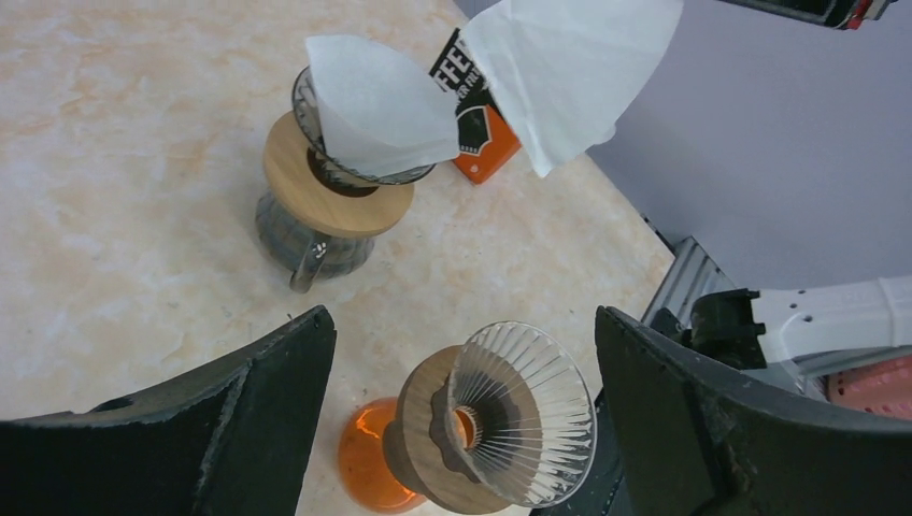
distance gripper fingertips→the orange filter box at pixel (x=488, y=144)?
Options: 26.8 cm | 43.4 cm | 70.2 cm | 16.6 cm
43.4 cm
